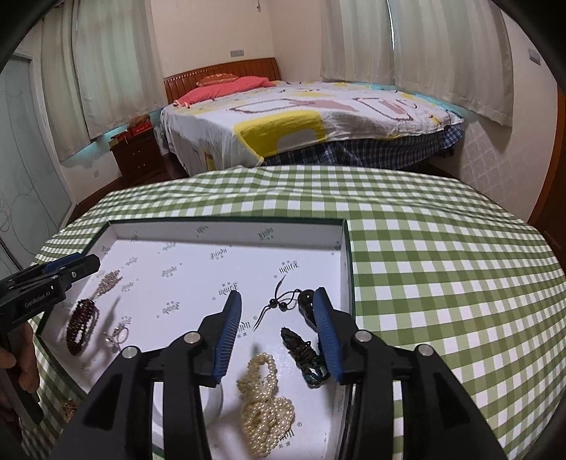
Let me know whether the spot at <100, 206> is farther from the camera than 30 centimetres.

yes

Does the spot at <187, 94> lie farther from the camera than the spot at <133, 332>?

yes

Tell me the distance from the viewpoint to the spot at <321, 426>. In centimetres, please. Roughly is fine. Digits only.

10

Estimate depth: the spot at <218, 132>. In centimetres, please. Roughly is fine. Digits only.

45

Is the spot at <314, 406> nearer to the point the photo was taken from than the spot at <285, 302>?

yes

